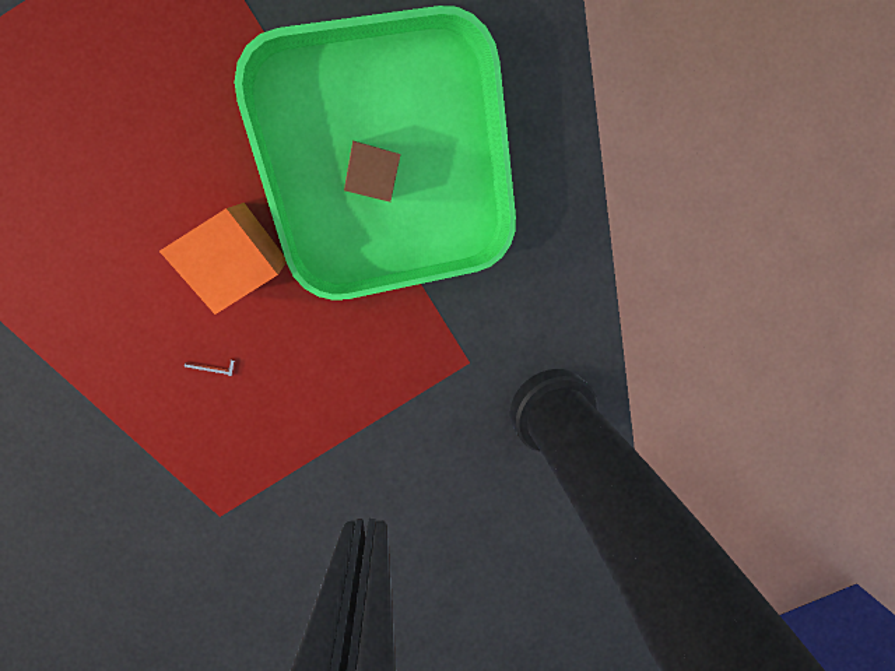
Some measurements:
Distance from the jaw tips to the tray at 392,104 along the approach axis? [centimetres] around 32.4 centimetres
How far from the tips of my gripper is the block at 225,257? [centimetres] around 27.2 centimetres
How much do the fingers need to go left or right to get in line with the hex key? [centimetres] 17.6 centimetres to the left
How far to the side of the end effector does the spot at 274,256 lie? [centimetres] 10.7 centimetres to the left
